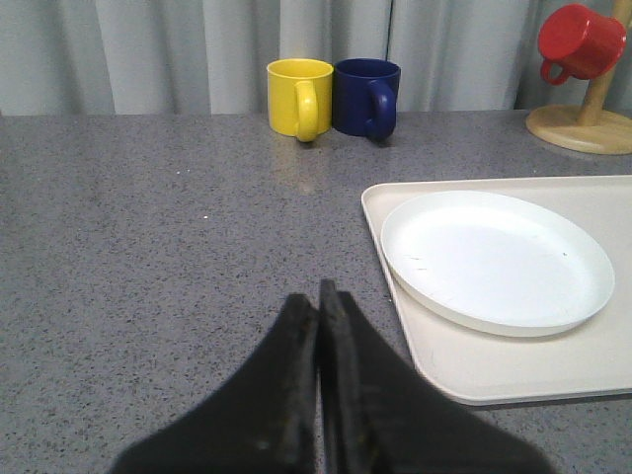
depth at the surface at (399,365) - 3.3 inches.
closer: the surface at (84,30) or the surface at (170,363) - The surface at (170,363).
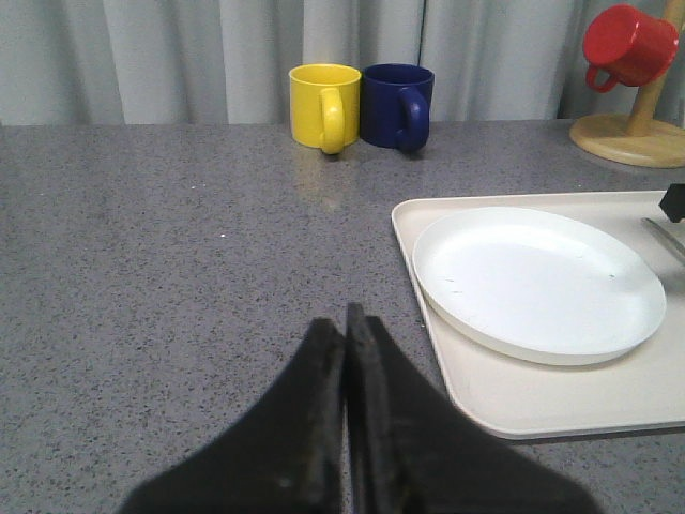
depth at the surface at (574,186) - 22.3 inches.
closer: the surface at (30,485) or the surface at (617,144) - The surface at (30,485).
